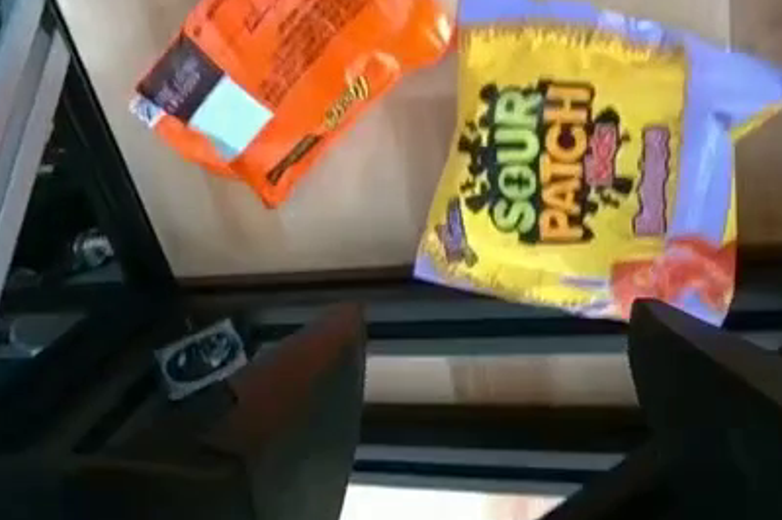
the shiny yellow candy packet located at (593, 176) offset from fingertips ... Right by 2.3 cm / up by 1.3 cm / forward by 4.3 cm.
